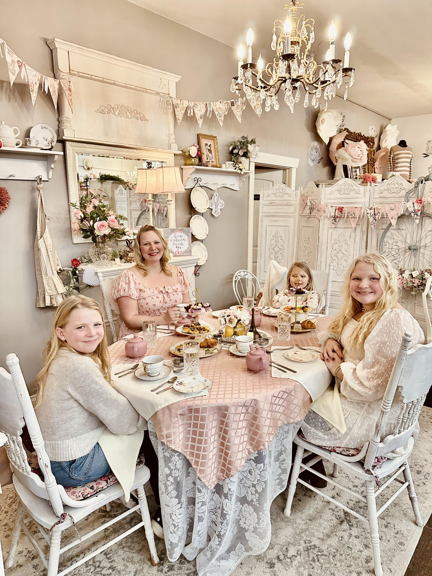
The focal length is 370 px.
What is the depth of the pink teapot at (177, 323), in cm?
214.1
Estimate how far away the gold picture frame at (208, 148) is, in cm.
384.0
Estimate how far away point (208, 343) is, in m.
1.831
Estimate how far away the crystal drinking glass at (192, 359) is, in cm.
155.9
